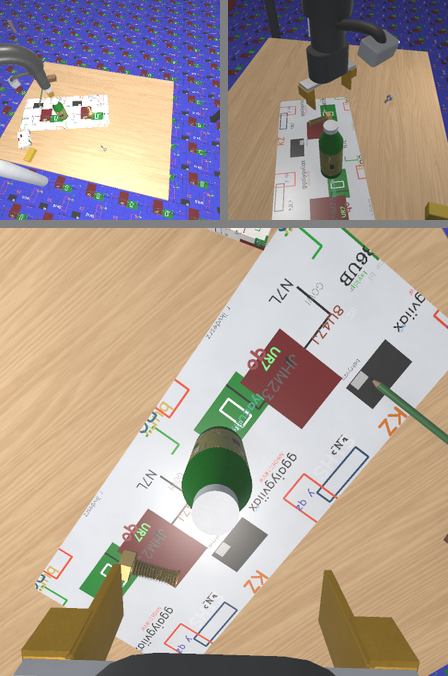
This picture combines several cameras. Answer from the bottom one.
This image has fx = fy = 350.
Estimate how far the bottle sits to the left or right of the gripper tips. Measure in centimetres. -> left: 0.5 centimetres
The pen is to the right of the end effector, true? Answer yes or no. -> yes
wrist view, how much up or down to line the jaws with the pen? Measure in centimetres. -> up: 3.6 centimetres
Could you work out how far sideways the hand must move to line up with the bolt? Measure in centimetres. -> left: 9.0 centimetres
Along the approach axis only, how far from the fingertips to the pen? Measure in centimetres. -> 24.5 centimetres
